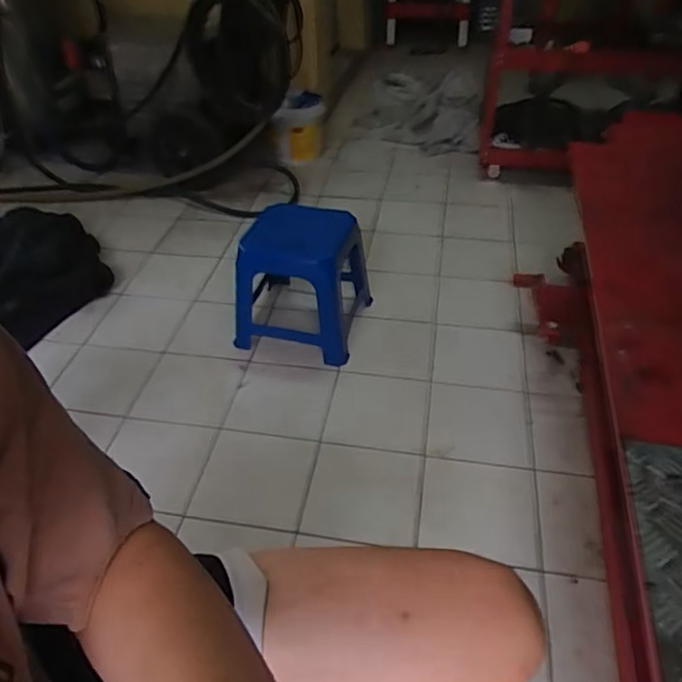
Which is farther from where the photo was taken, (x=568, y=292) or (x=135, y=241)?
(x=135, y=241)

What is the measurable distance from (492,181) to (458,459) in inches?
48.91

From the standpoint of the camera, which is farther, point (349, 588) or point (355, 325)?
point (355, 325)

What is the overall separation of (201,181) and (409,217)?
2.329 ft

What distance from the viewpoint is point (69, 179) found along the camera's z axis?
1.99 metres

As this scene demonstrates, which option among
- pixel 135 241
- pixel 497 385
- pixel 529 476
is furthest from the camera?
pixel 135 241

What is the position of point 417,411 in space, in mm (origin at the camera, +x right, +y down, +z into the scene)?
(156, 143, 1218)

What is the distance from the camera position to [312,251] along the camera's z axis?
3.954 feet

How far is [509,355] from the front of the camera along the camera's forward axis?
52.97 inches

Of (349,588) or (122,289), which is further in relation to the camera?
(122,289)

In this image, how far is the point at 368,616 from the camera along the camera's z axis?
439 millimetres

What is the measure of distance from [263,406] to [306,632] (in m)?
0.80

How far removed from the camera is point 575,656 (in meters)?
0.86

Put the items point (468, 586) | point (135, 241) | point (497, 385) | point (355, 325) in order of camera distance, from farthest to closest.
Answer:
point (135, 241) > point (355, 325) > point (497, 385) > point (468, 586)

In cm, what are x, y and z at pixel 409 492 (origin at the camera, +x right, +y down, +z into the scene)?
(12.4, 27.6, 108.5)

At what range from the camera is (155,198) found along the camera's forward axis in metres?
1.95

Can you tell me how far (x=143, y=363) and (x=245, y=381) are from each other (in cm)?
26.6

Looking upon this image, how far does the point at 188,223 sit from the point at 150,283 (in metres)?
0.35

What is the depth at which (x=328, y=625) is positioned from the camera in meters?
0.44

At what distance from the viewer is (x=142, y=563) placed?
1.133ft

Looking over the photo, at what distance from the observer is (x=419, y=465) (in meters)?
1.11

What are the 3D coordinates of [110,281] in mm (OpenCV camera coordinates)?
(-597, -154, 1547)

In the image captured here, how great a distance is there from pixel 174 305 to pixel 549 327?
905 mm
